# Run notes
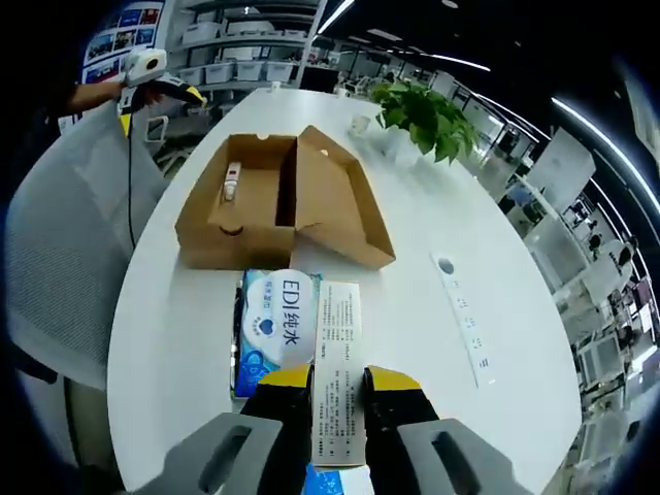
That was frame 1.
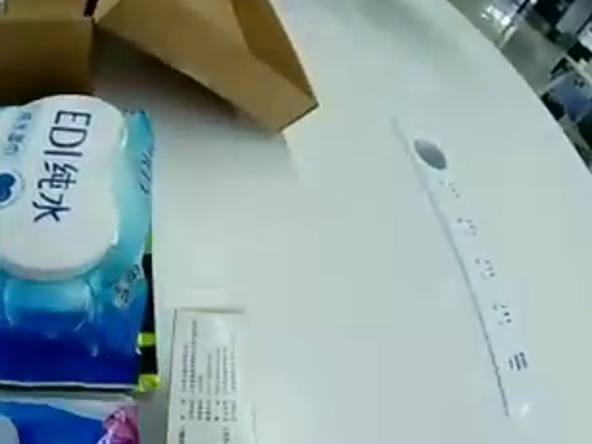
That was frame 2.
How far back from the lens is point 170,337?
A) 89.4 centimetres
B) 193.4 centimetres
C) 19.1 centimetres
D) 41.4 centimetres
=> C
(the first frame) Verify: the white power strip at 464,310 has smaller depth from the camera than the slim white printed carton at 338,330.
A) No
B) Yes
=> A
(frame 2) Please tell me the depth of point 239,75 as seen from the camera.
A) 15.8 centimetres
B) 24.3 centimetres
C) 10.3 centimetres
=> B
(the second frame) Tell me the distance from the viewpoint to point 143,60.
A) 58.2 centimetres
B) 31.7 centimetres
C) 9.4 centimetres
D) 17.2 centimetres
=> B
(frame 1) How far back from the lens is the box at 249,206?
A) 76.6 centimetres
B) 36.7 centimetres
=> B
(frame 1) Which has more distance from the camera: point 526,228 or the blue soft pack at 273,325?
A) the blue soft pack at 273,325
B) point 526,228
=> B
